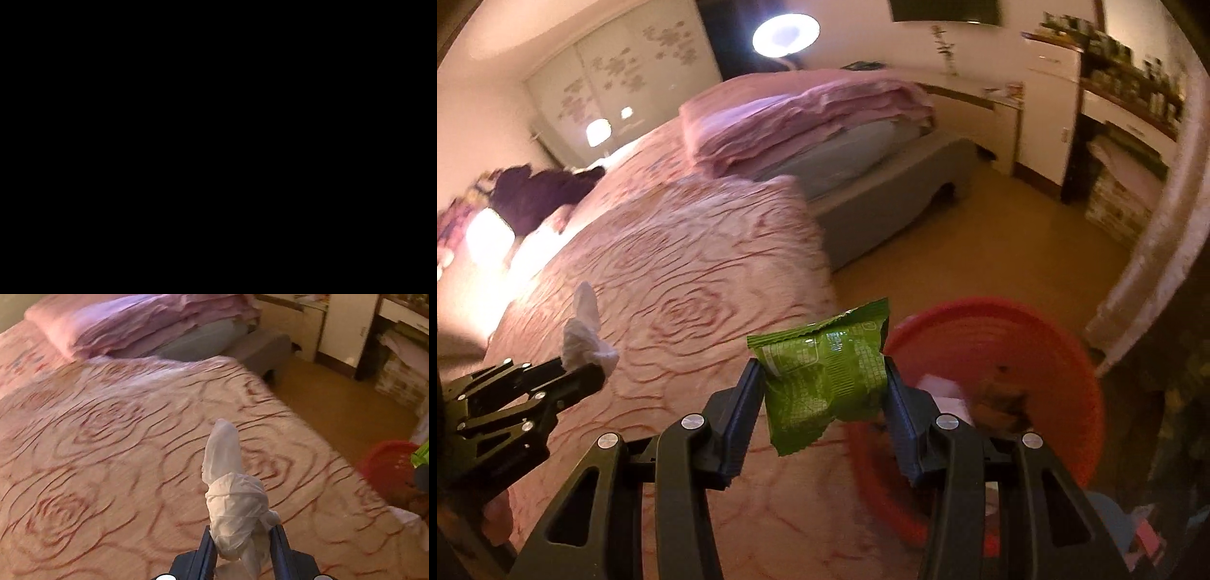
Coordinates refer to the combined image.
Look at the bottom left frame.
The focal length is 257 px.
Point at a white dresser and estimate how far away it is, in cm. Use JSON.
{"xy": [358, 303], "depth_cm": 111.1}
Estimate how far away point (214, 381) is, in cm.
29.4
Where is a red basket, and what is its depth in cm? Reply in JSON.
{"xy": [387, 461], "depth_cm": 32.9}
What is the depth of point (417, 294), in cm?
101.9
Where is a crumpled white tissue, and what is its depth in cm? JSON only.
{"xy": [235, 499], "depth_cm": 10.5}
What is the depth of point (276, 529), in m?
0.109
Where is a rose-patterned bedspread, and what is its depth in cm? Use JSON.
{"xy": [76, 485], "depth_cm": 18.6}
